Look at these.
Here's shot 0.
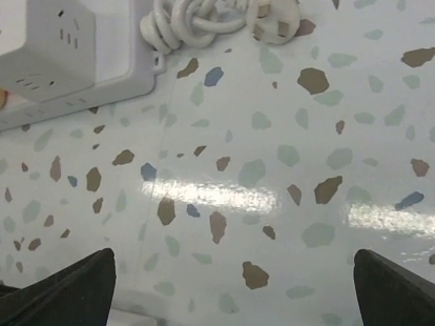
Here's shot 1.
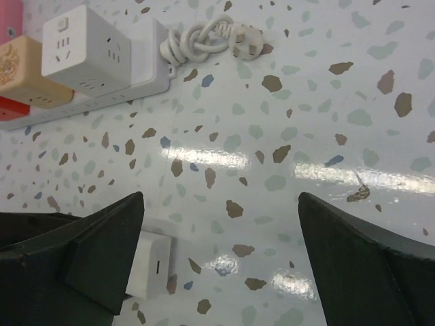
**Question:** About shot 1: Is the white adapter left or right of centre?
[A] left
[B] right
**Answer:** A

